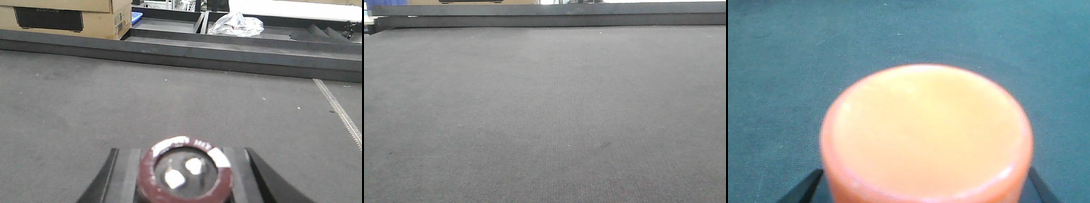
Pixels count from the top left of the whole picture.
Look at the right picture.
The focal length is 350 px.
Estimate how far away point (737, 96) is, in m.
0.538
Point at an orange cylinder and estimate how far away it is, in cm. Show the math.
Location: (927, 150)
Edge pixels: (824, 170), (1028, 170)
Size in the image = 1028 − 824 = 204 px
True size ≈ 4.3 cm
Distance from the camera = focal length × true size / size in the image = 350 × 4.3 / 204 = 7.4 cm
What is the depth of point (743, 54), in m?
0.617
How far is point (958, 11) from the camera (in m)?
0.719
